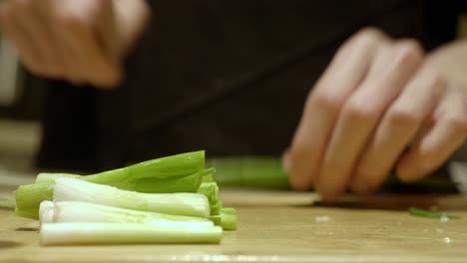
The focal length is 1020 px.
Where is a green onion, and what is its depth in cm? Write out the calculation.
Pixel: (124, 180)
Opposite edges: (16, 196), (212, 170)
Size in pixels = √((212 − 16)² + (196 − 170)²) = 198 px
Actual size ≈ 8.7 cm
Distance from the camera = focal length × actual size / size in pixels = 1020 × 8.7 / 198 = 44.8 cm
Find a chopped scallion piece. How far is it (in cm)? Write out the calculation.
Pixel: (126, 233)
Opposite edges: (40, 233), (222, 233)
Size in pixels = 222 − 40 = 182 px
Actual size ≈ 7.3 cm
Distance from the camera = focal length × actual size / size in pixels = 1020 × 7.3 / 182 = 40.9 cm
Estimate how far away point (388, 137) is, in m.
0.588
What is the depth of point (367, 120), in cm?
58.6
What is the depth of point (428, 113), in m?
0.608
